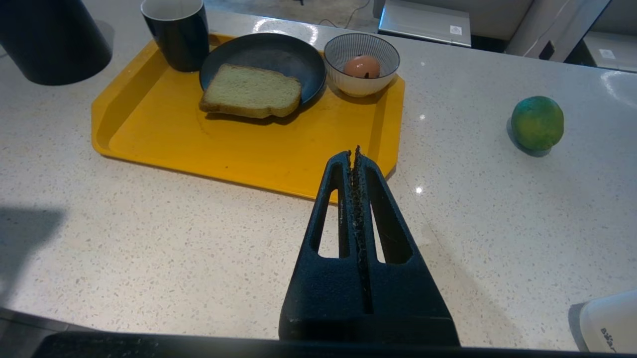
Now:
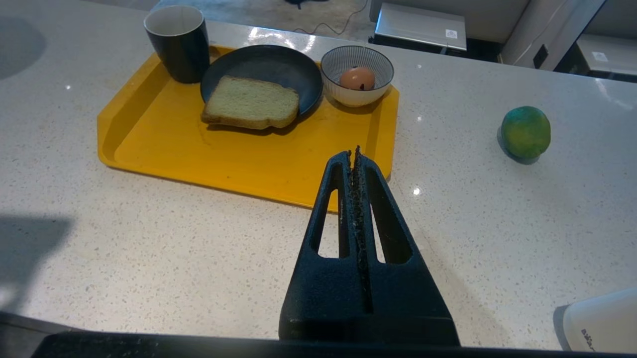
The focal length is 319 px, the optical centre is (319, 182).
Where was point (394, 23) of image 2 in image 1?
[398, 18]
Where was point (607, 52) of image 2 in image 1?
[615, 49]
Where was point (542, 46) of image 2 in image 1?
[548, 43]
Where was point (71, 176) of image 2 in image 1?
[64, 165]
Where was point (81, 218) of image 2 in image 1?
[73, 208]
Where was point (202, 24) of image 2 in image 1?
[201, 9]
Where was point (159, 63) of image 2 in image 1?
[157, 50]
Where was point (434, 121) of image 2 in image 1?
[441, 112]
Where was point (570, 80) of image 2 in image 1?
[581, 71]
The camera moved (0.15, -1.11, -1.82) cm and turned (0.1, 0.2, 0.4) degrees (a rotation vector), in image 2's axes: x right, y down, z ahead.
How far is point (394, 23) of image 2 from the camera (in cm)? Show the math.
Same point in image 1: (398, 18)
Lens distortion: small
Corrected for the turn = (398, 18) rotated by (-0.1, -0.2, -0.4) degrees = (396, 18)
Parallax in y = 18 - 23 = -5 px, too small to triangulate
Estimated depth: about 171.0 cm
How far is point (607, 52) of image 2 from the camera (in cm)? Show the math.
Same point in image 1: (615, 49)
Lens distortion: small
Corrected for the turn = (615, 49) rotated by (-0.1, -0.2, -0.4) degrees = (612, 48)
Parallax in x = 612 - 607 = 5 px, too small to triangulate
Estimated depth: about 161.4 cm
